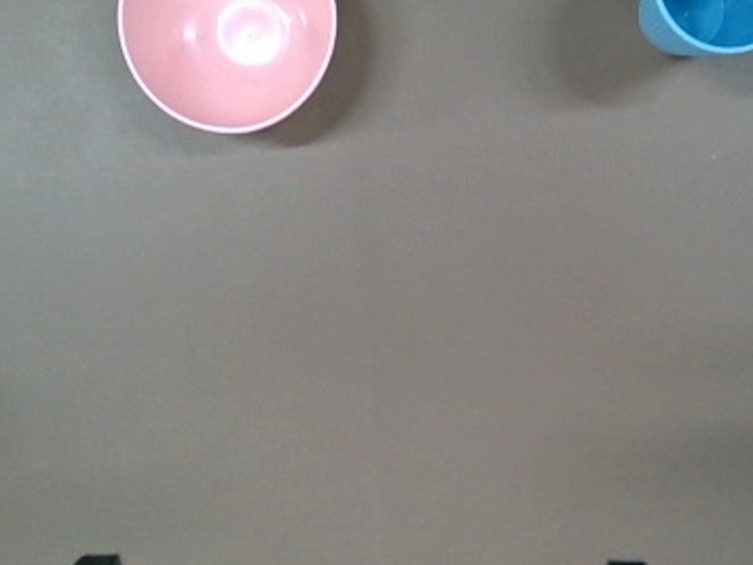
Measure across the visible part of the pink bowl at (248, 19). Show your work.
Actual size ≈ 13.5 cm
Endpoints: (119, 19), (335, 19)
Size in the image = 335 − 119 = 216 px
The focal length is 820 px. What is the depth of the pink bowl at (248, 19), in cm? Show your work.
Distance from the camera = focal length × actual size / size in the image = 820 × 13.5 / 216 = 51.2 cm
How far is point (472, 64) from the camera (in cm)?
54.6
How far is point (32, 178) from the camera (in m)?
0.57
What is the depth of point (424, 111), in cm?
55.1
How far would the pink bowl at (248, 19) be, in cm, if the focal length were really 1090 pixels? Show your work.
Distance from the camera = focal length × actual size / size in the image = 1090 × 13.5 / 216 = 68.1 cm
